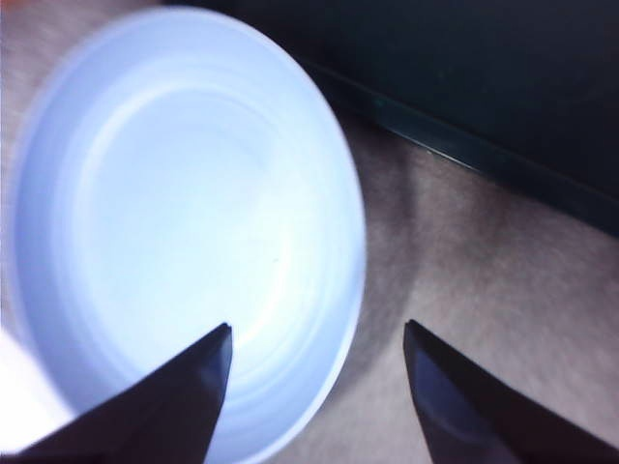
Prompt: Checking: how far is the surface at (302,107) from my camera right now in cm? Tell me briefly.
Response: Depth: 17.5 centimeters.

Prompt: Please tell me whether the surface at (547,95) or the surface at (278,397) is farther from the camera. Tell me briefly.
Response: The surface at (278,397) is farther.

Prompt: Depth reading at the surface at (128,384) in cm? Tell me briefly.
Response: The camera is 21.8 centimeters from the surface at (128,384).

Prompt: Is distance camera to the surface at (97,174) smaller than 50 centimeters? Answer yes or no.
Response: yes

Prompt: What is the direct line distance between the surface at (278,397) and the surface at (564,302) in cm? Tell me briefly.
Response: Just about 11.6 centimeters.

